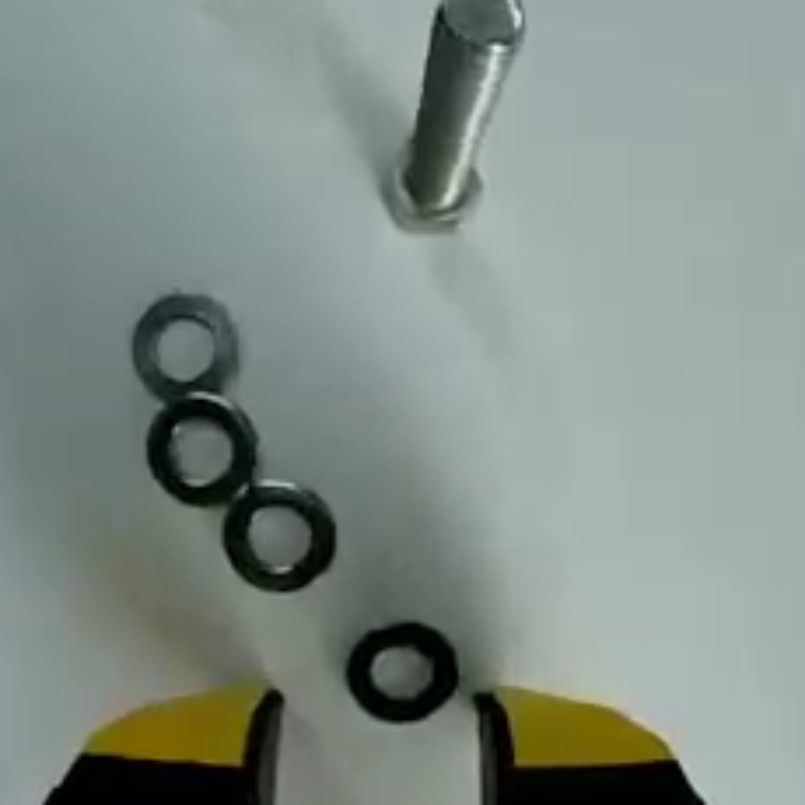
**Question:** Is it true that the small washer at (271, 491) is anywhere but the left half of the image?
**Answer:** no

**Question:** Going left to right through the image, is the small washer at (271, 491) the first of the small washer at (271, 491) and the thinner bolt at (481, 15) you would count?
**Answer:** yes

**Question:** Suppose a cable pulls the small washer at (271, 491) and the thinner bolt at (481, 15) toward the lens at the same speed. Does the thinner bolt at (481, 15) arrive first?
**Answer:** yes

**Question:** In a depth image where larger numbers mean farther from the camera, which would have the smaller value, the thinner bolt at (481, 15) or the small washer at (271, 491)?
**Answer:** the thinner bolt

